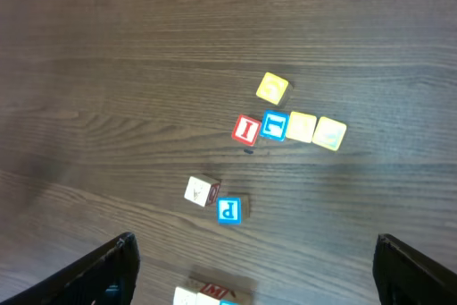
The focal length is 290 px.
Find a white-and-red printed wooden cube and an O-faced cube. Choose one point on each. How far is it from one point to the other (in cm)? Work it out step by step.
White-and-red printed wooden cube: pixel (248, 126), depth ≈ 34.0 cm
O-faced cube: pixel (202, 189), depth ≈ 35.6 cm
Difference across the image ≈ 9.5 cm
Depth difference = 35.6 − 34.0 = 1.6 cm
Distance = √(difference across the image² + depth difference²) = √(9.5² + 1.6²) = 9.6 cm
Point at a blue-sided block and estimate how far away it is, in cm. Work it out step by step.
Position in the image: (276, 120)
Edge pixels: (271, 139), (277, 112)
Size in the image = √((277 − 271)² + (139 − 112)²) = 28 px
Actual size ≈ 3.1 cm
Distance = focal length × actual size / size in the image = 290 × 3.1 / 28 = 32.1 cm
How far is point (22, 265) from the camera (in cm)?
48.7
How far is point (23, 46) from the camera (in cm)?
51.3
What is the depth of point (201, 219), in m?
0.387
